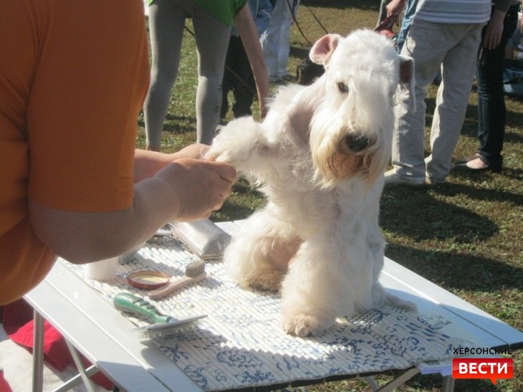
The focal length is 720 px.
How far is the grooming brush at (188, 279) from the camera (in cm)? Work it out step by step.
Edges: (147, 295), (205, 267)
Real span parallel to the image plane ≈ 21.6 cm
Span in the image = √((205 - 147)² + (295 - 267)²) = 64 px
Distance from the camera = focal length × real span / span in the image = 720 × 21.6 / 64 = 243.0 cm
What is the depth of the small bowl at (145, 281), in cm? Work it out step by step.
Edges: (127, 280), (169, 280)
Real span parallel to the image plane ≈ 14.3 cm
Span in the image = 169 - 127 = 42 px
Distance from the camera = focal length × real span / span in the image = 720 × 14.3 / 42 = 245.1 cm
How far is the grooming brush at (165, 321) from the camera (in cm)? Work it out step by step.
Edges: (115, 294), (202, 319)
Real span parallel to the image plane ≈ 25.8 cm
Span in the image = √((202 - 115)² + (319 - 294)²) = 91 px
Distance from the camera = focal length × real span / span in the image = 720 × 25.8 / 91 = 204.1 cm
